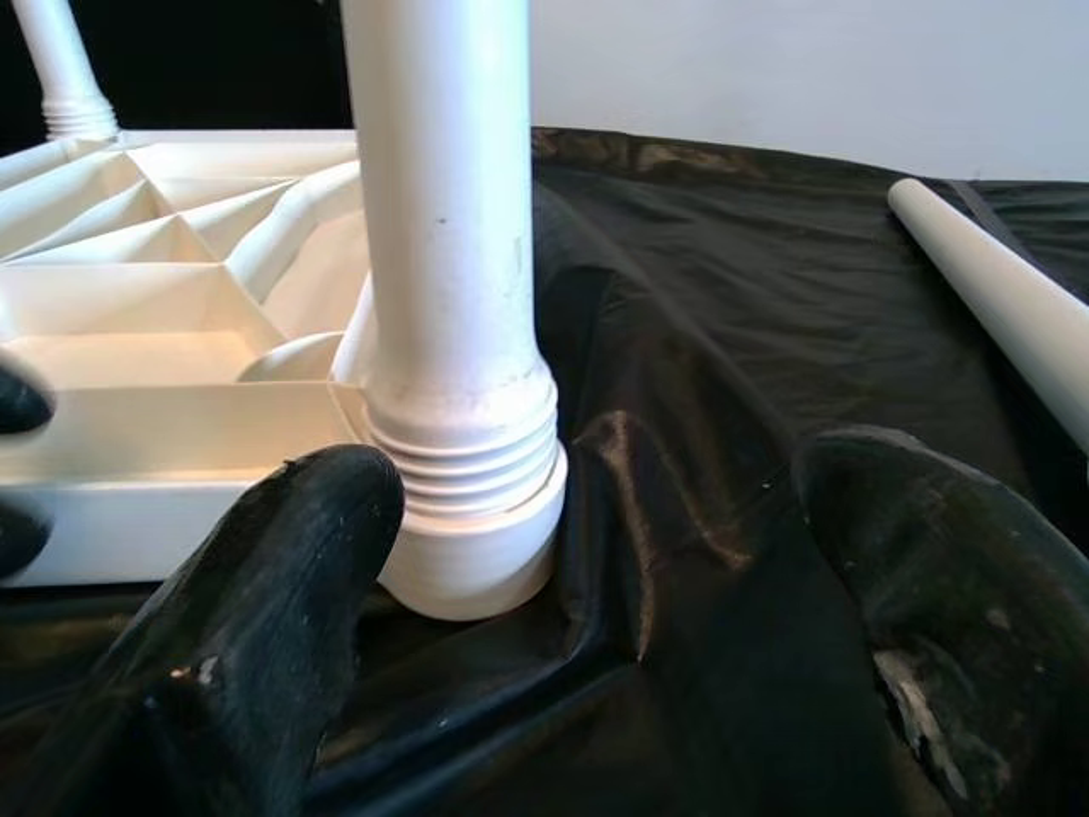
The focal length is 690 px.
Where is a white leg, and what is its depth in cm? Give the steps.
Location: (460, 378)
Edges: (376, 312), (532, 299)
Apparent size = √((532 - 376)² + (312 - 299)²) = 157 px
Actual size ≈ 3.3 cm
Depth = focal length × actual size / apparent size = 690 × 3.3 / 157 = 14.5 cm
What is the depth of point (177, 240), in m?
0.345
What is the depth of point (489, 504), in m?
0.159
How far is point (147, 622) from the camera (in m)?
0.062
